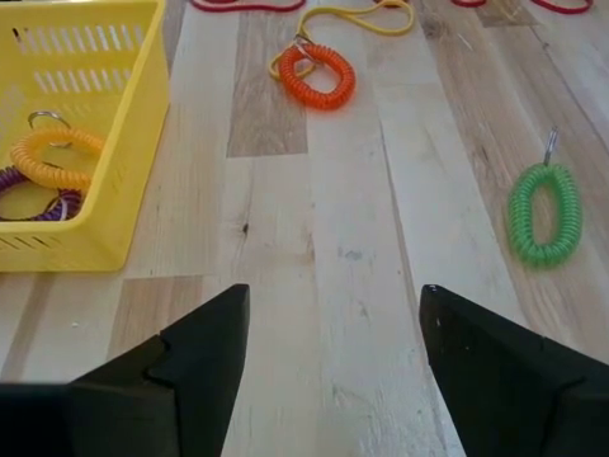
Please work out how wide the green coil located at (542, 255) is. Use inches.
around 1.3 inches

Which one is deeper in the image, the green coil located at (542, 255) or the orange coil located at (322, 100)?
the orange coil

